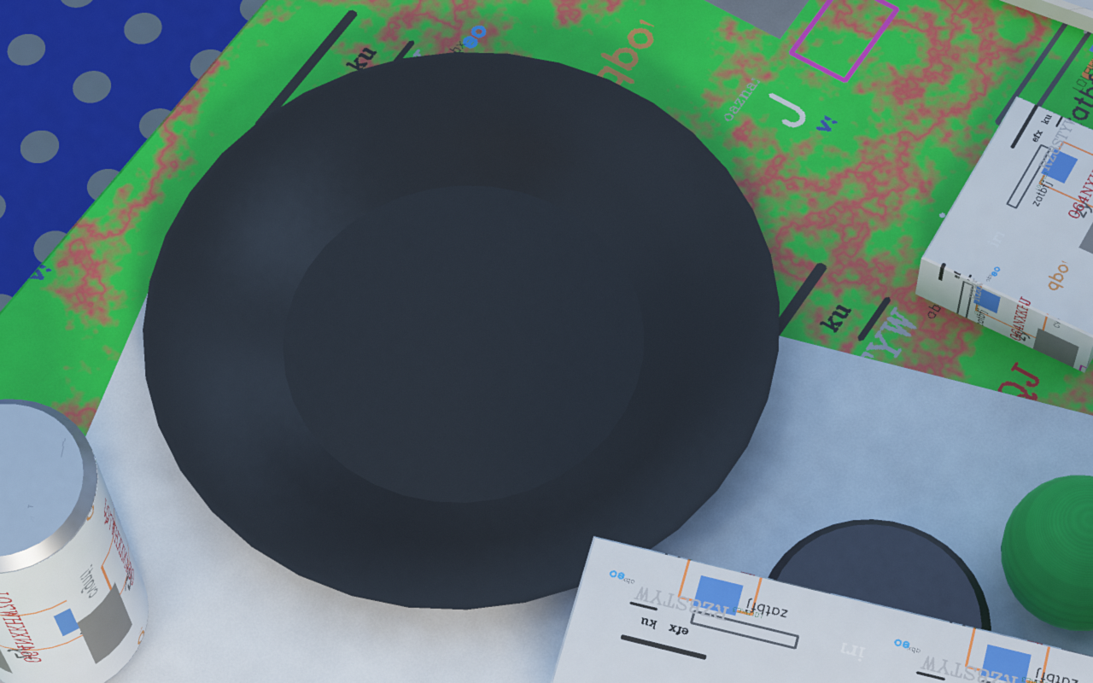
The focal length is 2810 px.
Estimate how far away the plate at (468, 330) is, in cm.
109.3
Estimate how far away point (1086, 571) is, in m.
1.004
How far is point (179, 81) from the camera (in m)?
1.930
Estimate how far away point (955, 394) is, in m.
1.098
